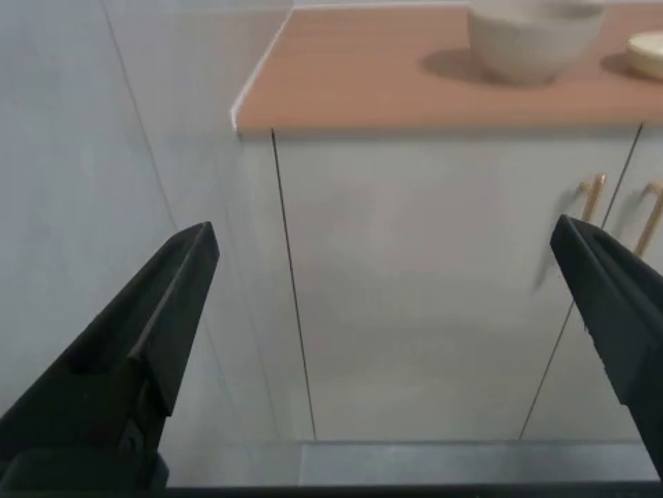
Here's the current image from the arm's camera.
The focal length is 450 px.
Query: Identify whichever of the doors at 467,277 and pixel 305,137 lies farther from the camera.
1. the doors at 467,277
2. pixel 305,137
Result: 1
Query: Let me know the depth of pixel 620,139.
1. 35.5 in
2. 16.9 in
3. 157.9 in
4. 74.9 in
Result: 2
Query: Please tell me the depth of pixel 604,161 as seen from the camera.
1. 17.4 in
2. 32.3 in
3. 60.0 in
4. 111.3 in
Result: 1
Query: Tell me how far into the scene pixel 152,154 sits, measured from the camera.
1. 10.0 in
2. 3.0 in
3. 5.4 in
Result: 1
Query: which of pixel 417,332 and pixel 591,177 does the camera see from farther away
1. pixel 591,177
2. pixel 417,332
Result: 2
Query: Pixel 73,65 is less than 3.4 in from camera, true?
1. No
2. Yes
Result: 1
